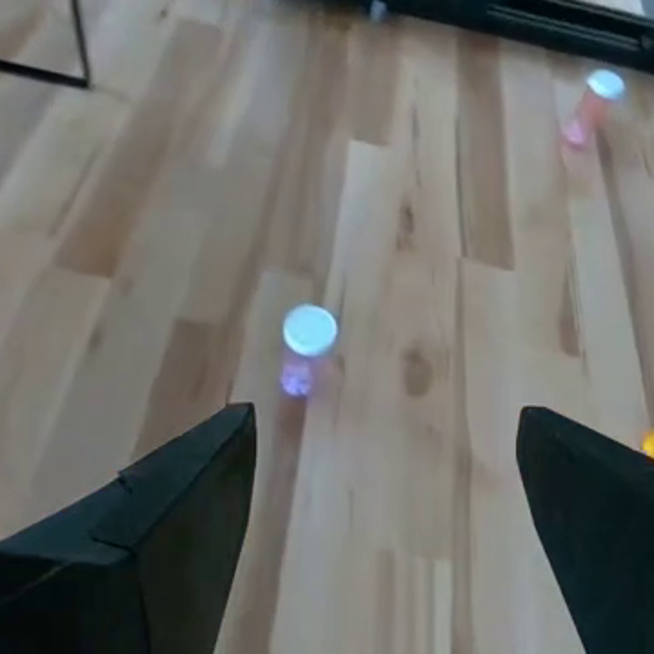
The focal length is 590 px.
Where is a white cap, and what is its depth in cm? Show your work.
Position in the image: (311, 326)
Edges: (284, 329), (336, 329)
Size in the image = 336 - 284 = 52 px
Physical size ≈ 2.7 cm
Depth = focal length × physical size / size in the image = 590 × 2.7 / 52 = 30.6 cm
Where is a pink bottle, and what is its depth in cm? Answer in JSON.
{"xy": [605, 84], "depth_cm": 47.7}
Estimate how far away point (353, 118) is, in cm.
49.1
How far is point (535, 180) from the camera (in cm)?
49.2
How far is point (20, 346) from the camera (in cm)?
33.4
